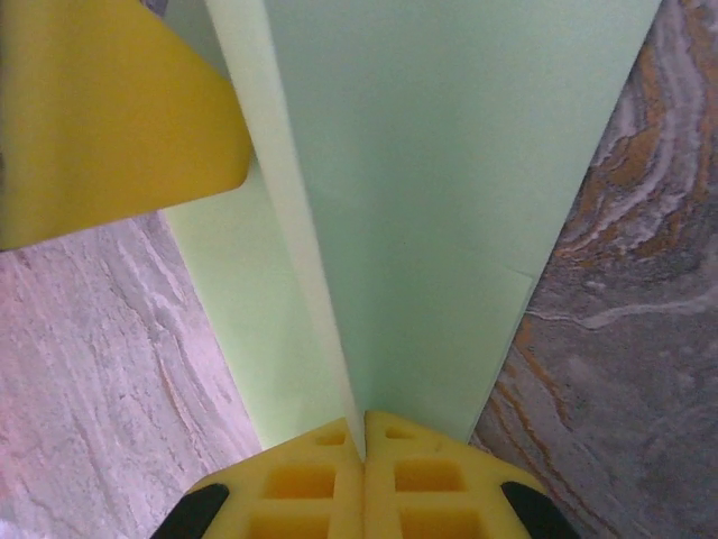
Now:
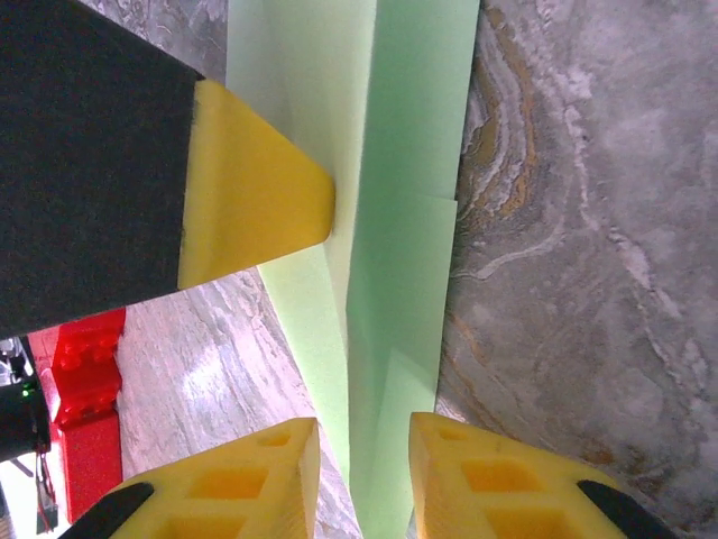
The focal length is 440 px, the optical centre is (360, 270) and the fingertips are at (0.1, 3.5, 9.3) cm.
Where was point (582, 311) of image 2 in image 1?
out of view
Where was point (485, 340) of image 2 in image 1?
[579, 402]
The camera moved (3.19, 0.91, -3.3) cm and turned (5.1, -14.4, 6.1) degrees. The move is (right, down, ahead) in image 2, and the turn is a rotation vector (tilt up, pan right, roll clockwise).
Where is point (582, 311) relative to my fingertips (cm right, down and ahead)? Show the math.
Same point in image 1: out of view, so can't triangulate
Depth by eye: about 8.2 cm
Right of the camera = (x - centre x) * depth / focal length = (582 - 360) * 8.2 / 440 = 4.1 cm
Down from the camera = (y - centre y) * depth / focal length = (311 - 270) * 8.2 / 440 = 0.8 cm
Offset = (right, down, depth) - fingertips = (4.1, 0.8, 8.2) - (0.1, 3.5, 9.3) = (4.0, -2.7, -1.1) cm
Is that point where the fingertips would close? no
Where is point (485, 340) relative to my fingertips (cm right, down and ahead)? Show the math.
Same point in image 1: (579, 402)
Lens distortion: small
Without the rotation = (579, 402) rotated by (-5.1, 14.4, -6.1) degrees = (771, 440)
Shift in x = 771 - 485 = 286 px
Pixels from centre = 771 - 360 = 411 px
Depth = (focal length * move right - pixels from centre * move ahead) / shift = (440 * 3.19 - 411 * (-3.3)) / 286 = (1403.6 - (-1356.3)) / 286 = 2759.9 / 286 = 9.7 cm
Right of the camera = (x - centre x) * depth / focal length = (485 - 360) * 9.7 / 440 = 2.8 cm
Down from the camera = (y - centre y) * depth / focal length = (340 - 270) * 9.7 / 440 = 1.5 cm
Offset = (right, down, depth) - fingertips = (2.8, 1.5, 9.7) - (0.1, 3.5, 9.3) = (2.7, -2.0, 0.4) cm
Is that point where the fingertips would close? maybe
